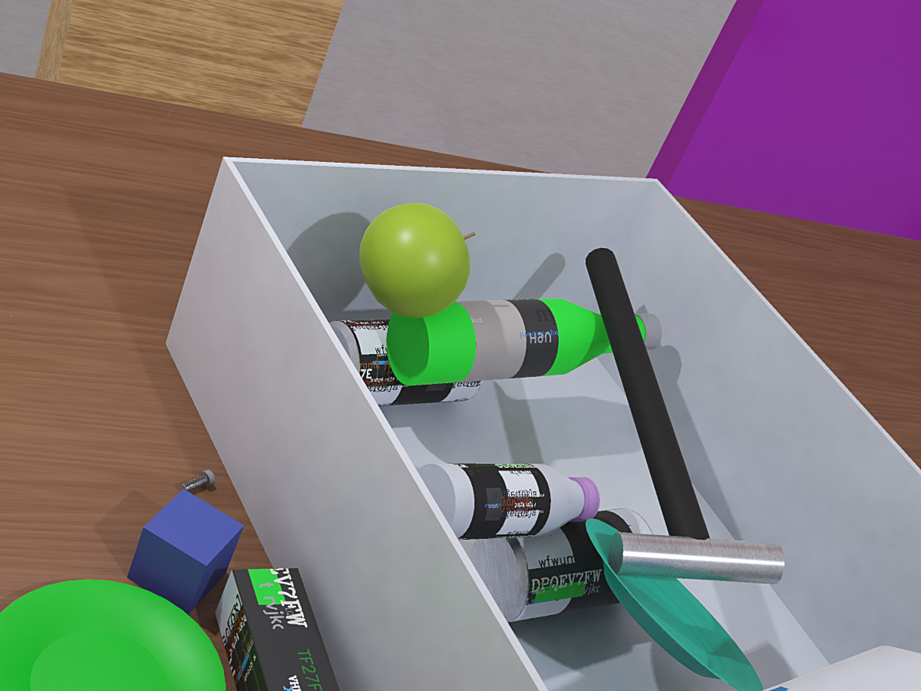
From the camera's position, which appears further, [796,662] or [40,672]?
[796,662]

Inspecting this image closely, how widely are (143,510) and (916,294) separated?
40.11 inches

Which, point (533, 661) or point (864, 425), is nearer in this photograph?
point (533, 661)

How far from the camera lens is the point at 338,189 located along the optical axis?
1045 millimetres

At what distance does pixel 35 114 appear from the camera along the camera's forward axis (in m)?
1.260

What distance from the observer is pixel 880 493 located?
1.015m

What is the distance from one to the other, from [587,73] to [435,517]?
9.041ft

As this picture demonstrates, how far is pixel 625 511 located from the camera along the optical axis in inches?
39.76

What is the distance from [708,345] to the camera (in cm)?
115.5

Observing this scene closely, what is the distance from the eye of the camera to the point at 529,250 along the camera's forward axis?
3.897 ft

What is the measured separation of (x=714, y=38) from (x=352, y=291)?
9.896ft

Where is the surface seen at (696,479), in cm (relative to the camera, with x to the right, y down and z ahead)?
(19.4, 11.0, 117.1)

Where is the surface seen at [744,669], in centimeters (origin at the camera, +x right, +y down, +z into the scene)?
(18.5, 21.1, 92.8)

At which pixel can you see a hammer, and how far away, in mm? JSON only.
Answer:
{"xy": [666, 464], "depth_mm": 964}

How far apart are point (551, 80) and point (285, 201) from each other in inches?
92.45

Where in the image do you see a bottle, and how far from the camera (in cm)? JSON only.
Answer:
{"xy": [508, 498], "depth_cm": 89.3}

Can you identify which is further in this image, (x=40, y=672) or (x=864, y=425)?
(x=864, y=425)

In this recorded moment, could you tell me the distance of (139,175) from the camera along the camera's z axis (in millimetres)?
1243

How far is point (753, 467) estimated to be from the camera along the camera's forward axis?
1118 millimetres
